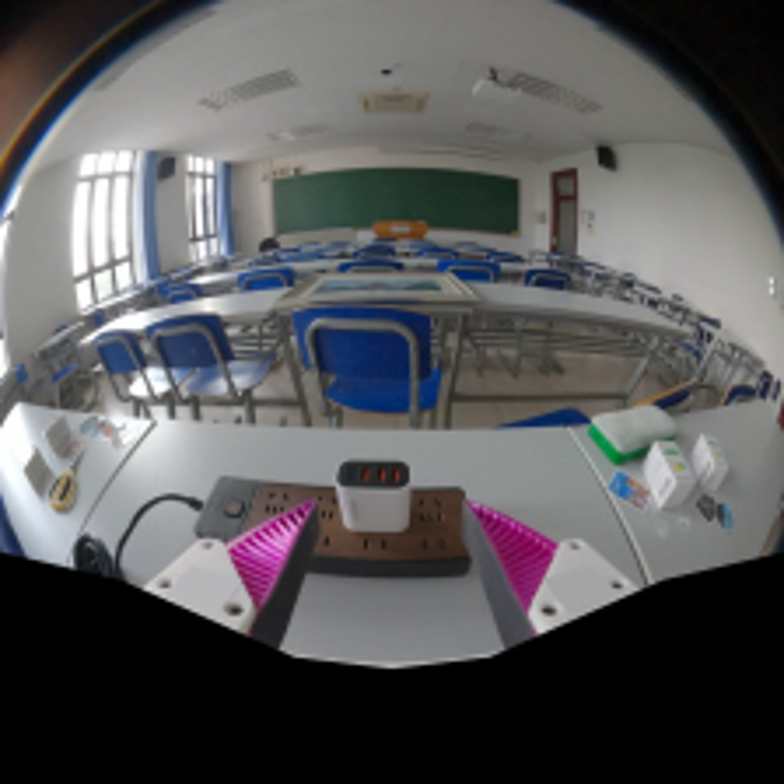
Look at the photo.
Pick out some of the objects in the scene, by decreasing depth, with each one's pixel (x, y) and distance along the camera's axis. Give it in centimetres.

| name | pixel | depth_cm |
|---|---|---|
| green chalkboard | [467, 201] | 562.5 |
| blue chair | [264, 278] | 167.5 |
| blue chair | [533, 278] | 162.8 |
| blue chair | [463, 267] | 162.4 |
| blue chair | [183, 292] | 153.0 |
| blue chair | [222, 379] | 116.2 |
| blue chair | [558, 418] | 94.4 |
| blue chair | [362, 358] | 81.4 |
| brown power strip | [432, 544] | 19.9 |
| white USB charger | [369, 495] | 18.6 |

